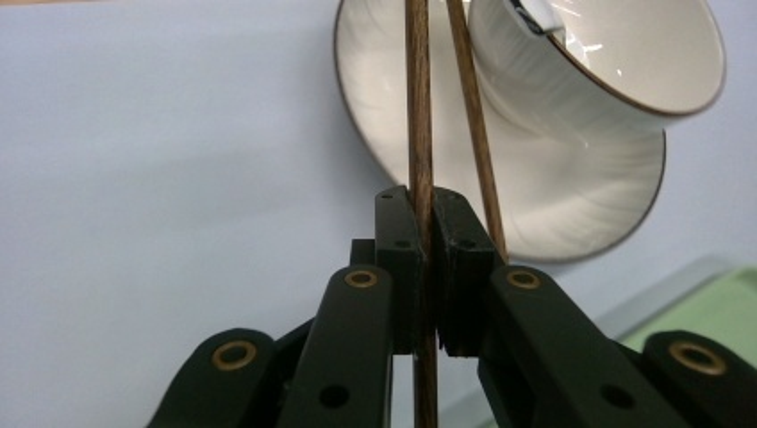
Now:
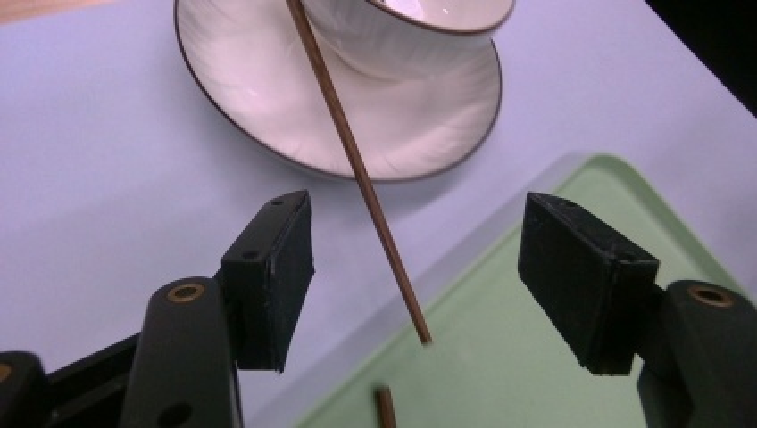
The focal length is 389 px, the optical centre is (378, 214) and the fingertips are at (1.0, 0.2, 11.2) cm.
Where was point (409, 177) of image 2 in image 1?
[545, 255]
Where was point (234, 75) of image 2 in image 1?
[374, 95]
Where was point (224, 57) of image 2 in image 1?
[367, 73]
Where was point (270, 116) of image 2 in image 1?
[402, 149]
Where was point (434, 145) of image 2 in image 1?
[570, 219]
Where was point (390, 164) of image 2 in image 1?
[517, 231]
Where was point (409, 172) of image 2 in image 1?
[541, 247]
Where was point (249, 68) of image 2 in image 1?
[389, 90]
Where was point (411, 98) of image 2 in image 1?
[548, 156]
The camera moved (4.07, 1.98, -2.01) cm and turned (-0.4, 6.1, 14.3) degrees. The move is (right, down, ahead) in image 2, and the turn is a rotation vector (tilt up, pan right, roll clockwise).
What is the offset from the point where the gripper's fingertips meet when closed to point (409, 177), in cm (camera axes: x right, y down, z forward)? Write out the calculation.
Match in image 1: (545, 255)
Lens distortion: small
Without the rotation = (545, 255) rotated by (0.4, -6.1, -14.3) degrees = (503, 215)
Disparity in x = 503 − 409 = 94 px
Pixels from centre = 503 − 378 = 125 px
Depth = (focal length × move right − pixels from centre × move ahead) ÷ disparity = (389 × 4.07 − 125 × (-2.01)) ÷ 94 = (1583.23 − (-251.25)) ÷ 94 = 1834.48 ÷ 94 = 19.5 cm
Right of the camera = (x − centre x) × depth ÷ focal length = (409 − 378) × 19.5 ÷ 389 = 1.6 cm
Down from the camera = (y − centre y) × depth ÷ focal length = (177 − 214) × 19.5 ÷ 389 = -1.9 cm
From the fingertips = (right, down, depth) − fingertips = (1.6, -1.9, 19.5) − (1.0, 0.2, 11.2) = (0.6, -2.1, 8.3) cm
Between the fingers? no
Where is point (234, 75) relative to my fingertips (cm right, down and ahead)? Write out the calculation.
Match in image 1: (374, 95)
Lens distortion: small
Without the rotation = (374, 95) rotated by (0.4, -6.1, -14.3) degrees = (303, 101)
Disparity in x = 303 − 234 = 69 px
Pixels from centre = 303 − 378 = -75 px
Depth = (focal length × move right − pixels from centre × move ahead) ÷ disparity = (389 × 4.07 − (-75) × (-2.01)) ÷ 69 = (1583.23 − 150.75) ÷ 69 = 1432.48 ÷ 69 = 20.8 cm
Right of the camera = (x − centre x) × depth ÷ focal length = (234 − 378) × 20.8 ÷ 389 = -7.7 cm
Down from the camera = (y − centre y) × depth ÷ focal length = (75 − 214) × 20.8 ÷ 389 = -7.4 cm
From the fingertips = (right, down, depth) − fingertips = (-7.7, -7.4, 20.8) − (1.0, 0.2, 11.2) = (-8.7, -7.6, 9.6) cm
Between the fingers? no
